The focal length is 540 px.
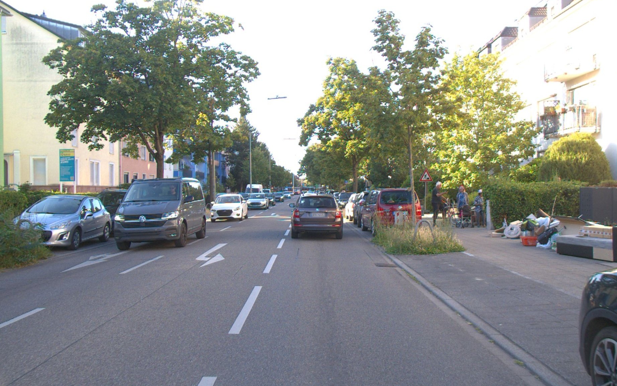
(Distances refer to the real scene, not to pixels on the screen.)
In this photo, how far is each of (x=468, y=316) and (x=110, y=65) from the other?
21353 mm

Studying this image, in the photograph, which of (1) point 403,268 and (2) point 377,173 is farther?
(2) point 377,173

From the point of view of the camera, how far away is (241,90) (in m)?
24.4

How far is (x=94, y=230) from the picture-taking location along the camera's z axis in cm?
1725

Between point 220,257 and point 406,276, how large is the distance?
4.54m

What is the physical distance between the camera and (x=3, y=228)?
478 inches

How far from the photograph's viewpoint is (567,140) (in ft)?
82.3

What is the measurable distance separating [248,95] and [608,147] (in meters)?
17.3

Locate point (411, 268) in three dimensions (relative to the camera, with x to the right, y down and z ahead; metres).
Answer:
(2.14, 1.49, 11.16)

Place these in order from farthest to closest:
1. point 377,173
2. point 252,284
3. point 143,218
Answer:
point 377,173, point 143,218, point 252,284

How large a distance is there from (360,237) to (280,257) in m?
6.50

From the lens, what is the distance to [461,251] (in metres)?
13.5

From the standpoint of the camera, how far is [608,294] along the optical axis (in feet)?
12.3

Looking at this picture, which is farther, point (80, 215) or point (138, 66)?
point (138, 66)

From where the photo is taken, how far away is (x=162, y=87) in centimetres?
2254

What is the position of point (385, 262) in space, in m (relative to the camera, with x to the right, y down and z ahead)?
(1.75, 1.51, 12.27)

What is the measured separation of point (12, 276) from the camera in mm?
10882

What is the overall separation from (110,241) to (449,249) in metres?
11.3

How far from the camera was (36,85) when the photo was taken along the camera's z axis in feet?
136

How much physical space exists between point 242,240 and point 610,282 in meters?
13.8

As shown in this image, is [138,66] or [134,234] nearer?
[134,234]

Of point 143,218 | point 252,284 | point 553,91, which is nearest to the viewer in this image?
point 252,284

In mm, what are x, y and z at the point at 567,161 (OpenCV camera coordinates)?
(11824, -1357, 24463)
